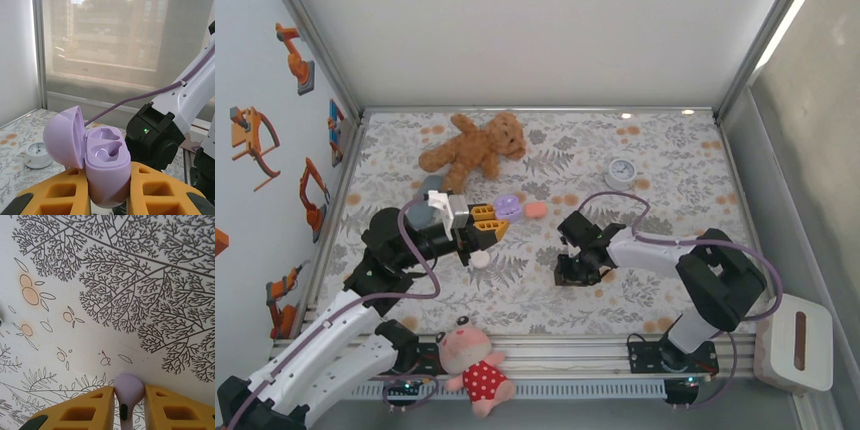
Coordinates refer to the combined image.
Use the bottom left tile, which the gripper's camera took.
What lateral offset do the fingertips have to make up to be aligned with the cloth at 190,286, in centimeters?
right by 2.1

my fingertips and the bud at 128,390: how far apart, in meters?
0.005

